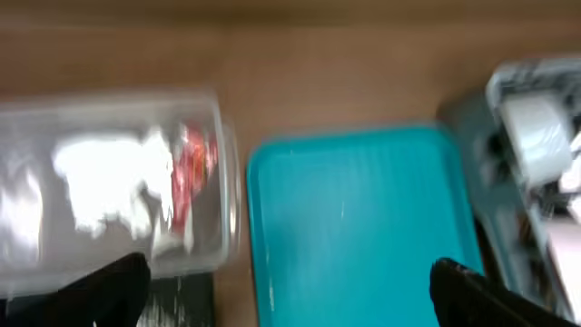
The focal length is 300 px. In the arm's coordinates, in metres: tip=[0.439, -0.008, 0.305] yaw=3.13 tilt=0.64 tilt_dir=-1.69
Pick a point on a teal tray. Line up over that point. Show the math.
Teal tray: at (358, 203)
Going straight down, the gripper lands at: (272, 230)
Error right in the picture ≈ 0.121 m
Error up in the picture ≈ 0.038 m
Picture right, in the arm's axes = (cos(yaw), sin(yaw)) = (cos(3.13), sin(3.13)) = (-1.000, 0.012)
Picture up, in the arm's axes = (-sin(yaw), cos(yaw)) = (-0.012, -1.000)
Move = error right × picture right + error up × picture up = 0.121 × (-1.000, 0.012) + 0.038 × (-0.012, -1.000) = (-0.121, -0.037) m
New position = tip + move = (0.439, -0.008) + (-0.121, -0.037) = (0.318, -0.045) m
Distance to move = √((-0.121)² + (-0.037)²) = 0.127 m
Lined up before the move (within 0.02 m)? 0.127 ≥ 0.02, so no
